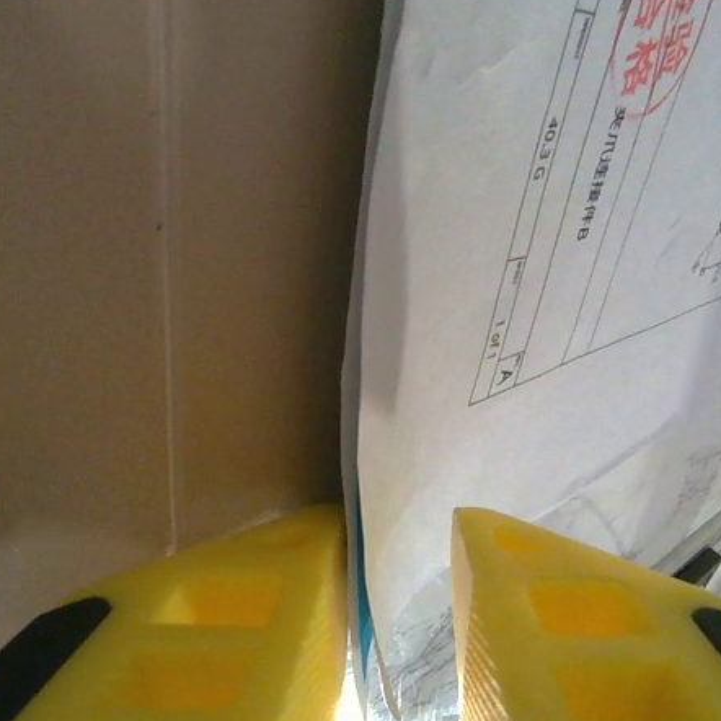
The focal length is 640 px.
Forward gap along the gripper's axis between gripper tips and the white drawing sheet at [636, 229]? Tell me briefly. It's 4.4 cm.
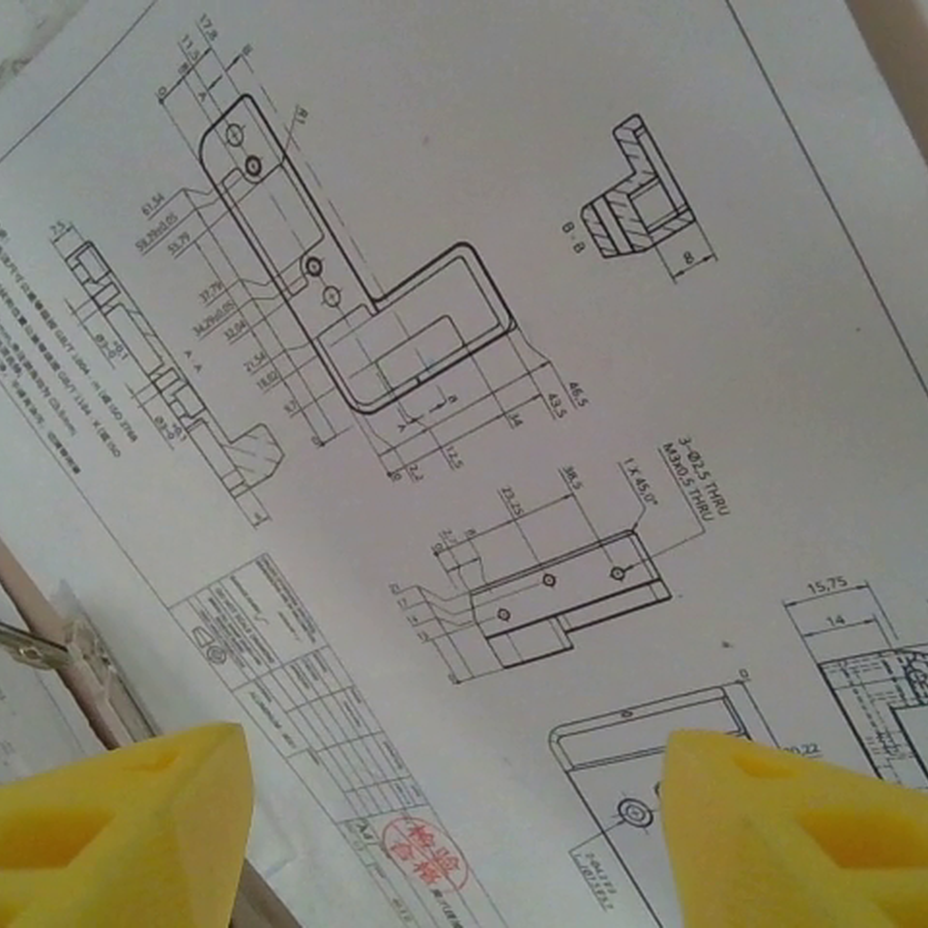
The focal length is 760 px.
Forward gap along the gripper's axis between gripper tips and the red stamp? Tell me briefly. It's 7.0 cm.
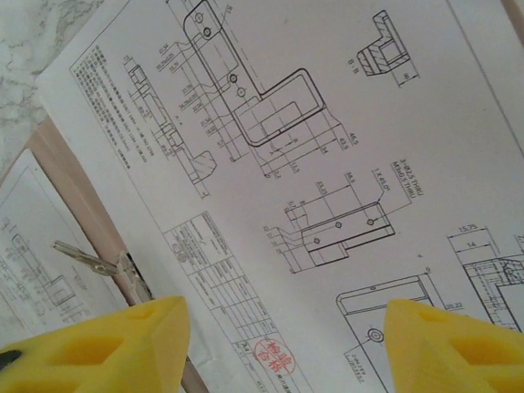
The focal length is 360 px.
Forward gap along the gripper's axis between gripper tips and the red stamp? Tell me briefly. It's 7.3 cm.
